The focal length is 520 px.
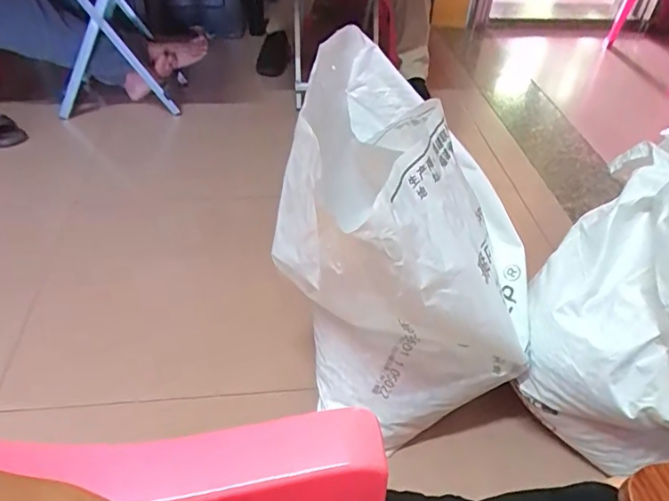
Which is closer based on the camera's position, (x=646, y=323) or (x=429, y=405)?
(x=646, y=323)

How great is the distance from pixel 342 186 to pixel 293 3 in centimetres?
133.1

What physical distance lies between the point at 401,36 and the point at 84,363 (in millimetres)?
1619

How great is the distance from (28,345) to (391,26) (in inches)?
65.59

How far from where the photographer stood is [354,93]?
0.806 m

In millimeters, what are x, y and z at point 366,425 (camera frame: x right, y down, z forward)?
(25, 133, 396)

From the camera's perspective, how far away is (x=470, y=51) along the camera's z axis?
8.399 feet

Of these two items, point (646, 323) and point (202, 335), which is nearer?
point (646, 323)

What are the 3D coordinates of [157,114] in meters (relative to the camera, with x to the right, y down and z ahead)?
(-0.572, -0.442, 1.683)

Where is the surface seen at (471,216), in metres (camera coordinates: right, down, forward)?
(0.179, -0.045, 0.677)

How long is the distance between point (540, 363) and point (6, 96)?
5.319 ft

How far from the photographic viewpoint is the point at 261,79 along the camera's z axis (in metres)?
1.984

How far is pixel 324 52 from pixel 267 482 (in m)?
0.559

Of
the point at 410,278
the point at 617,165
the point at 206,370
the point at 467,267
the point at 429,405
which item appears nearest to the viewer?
the point at 410,278

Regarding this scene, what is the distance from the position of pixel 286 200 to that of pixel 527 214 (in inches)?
36.04

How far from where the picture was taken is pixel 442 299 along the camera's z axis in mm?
613

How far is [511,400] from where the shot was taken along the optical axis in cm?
87.7

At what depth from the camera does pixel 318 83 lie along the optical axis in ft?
2.365

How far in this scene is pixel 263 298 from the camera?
3.918ft

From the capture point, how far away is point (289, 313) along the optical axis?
3.563ft

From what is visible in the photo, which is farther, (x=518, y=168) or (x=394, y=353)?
(x=518, y=168)

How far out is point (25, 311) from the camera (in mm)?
1532

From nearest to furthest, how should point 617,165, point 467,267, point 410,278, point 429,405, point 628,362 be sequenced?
1. point 410,278
2. point 467,267
3. point 628,362
4. point 429,405
5. point 617,165
